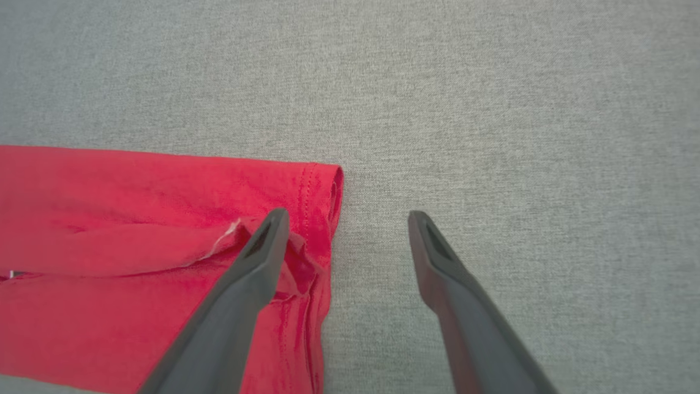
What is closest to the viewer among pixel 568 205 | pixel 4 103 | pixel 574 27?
pixel 568 205

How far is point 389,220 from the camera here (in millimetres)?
157

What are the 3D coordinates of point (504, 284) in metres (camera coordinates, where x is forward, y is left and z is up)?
(0.145, -0.072, -0.041)

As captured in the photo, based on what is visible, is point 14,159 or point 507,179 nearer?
point 507,179

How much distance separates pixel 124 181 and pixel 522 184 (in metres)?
0.218

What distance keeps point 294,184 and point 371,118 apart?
59 millimetres

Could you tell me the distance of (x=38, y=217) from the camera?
169 mm

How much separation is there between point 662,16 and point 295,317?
264 millimetres

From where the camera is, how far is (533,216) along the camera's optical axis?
0.488ft

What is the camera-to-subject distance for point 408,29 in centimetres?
18.1

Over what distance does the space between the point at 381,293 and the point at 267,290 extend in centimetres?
8.1

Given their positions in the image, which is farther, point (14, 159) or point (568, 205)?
point (14, 159)

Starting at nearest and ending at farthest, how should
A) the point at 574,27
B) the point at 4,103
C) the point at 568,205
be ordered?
the point at 568,205, the point at 574,27, the point at 4,103

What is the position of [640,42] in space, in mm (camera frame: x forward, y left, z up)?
(163, -161, 85)

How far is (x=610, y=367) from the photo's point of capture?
134 mm

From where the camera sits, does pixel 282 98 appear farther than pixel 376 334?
Yes

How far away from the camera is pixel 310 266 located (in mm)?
148

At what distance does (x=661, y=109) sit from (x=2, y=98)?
0.451m

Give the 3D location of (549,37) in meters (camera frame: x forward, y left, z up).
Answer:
(0.169, -0.113, 0.090)

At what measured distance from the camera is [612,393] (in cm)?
13.2

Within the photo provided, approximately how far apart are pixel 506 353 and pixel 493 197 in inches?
4.12

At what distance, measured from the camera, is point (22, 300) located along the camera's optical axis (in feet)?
0.556

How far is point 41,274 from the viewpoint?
0.554 ft
